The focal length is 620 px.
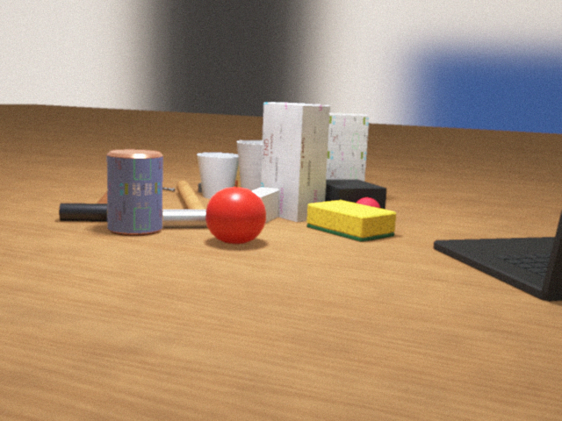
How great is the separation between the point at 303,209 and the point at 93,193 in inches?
16.83

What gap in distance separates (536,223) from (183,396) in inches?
32.43

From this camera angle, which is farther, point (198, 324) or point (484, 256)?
point (484, 256)

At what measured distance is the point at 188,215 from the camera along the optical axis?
34.54 inches

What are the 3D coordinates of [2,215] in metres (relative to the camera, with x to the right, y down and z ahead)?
(-0.417, 0.007, 0.923)

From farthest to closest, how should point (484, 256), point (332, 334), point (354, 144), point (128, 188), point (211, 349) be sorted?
point (354, 144), point (128, 188), point (484, 256), point (332, 334), point (211, 349)

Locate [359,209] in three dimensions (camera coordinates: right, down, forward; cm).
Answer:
(11.5, -0.2, 89.9)

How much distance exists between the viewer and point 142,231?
82.5 centimetres

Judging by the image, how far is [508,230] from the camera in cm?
97.8

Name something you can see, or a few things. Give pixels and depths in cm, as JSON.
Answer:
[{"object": "can", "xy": [134, 192], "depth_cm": 81.2}, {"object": "box", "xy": [295, 155], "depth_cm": 95.4}, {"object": "cup", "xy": [217, 172], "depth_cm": 112.9}, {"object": "sponge", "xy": [351, 220], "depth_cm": 85.8}]

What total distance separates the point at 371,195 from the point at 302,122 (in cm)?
16.9

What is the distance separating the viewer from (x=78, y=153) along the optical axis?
1.83 meters

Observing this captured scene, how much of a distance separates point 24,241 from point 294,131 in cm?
41.9

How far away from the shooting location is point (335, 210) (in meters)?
0.88

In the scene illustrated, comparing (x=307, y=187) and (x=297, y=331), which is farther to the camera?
(x=307, y=187)

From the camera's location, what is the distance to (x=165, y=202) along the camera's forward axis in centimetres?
109.3

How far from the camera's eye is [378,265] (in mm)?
734

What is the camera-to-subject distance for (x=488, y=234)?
3.077 ft
